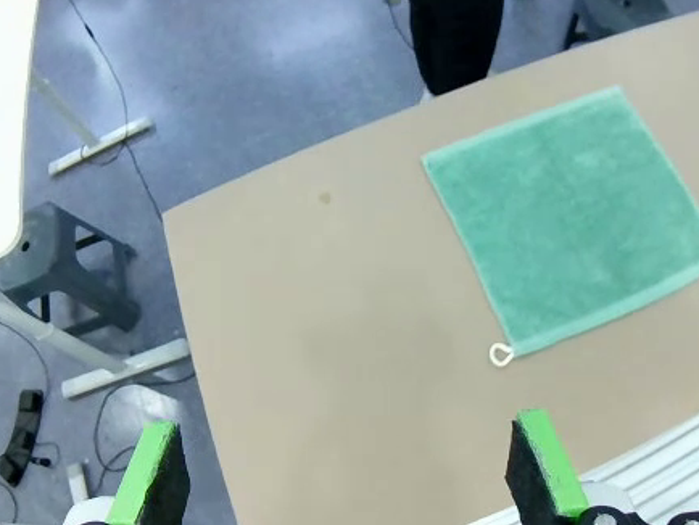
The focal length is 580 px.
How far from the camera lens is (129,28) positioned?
8.507 feet

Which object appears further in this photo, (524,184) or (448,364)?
(524,184)

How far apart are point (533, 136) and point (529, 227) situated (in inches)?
6.27

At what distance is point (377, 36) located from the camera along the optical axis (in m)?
2.21

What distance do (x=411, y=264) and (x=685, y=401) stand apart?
409 millimetres

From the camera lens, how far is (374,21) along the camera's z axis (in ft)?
7.37

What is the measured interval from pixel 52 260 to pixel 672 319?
154.8 cm

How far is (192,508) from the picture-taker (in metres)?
1.61

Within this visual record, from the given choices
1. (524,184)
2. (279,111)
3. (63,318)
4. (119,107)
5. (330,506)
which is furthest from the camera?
(119,107)

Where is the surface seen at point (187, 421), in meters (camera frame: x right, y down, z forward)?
(-0.502, 0.490, 1.722)

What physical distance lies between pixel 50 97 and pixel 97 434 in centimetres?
122.9

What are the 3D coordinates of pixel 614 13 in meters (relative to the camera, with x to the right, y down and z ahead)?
(0.782, -0.738, 1.503)

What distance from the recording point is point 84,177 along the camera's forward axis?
2.22 m

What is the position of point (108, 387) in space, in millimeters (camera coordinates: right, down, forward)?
(-803, 414, 1811)

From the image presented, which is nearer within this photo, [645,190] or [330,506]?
[330,506]

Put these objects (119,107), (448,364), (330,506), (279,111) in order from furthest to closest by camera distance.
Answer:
(119,107) > (279,111) > (448,364) > (330,506)

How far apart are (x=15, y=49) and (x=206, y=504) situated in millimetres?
1385

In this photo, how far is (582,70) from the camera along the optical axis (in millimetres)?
880

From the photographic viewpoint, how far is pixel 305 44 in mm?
2265

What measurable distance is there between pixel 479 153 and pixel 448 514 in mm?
508

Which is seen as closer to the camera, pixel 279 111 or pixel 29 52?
pixel 29 52

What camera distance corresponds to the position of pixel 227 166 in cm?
207.1

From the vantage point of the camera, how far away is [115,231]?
6.784 feet
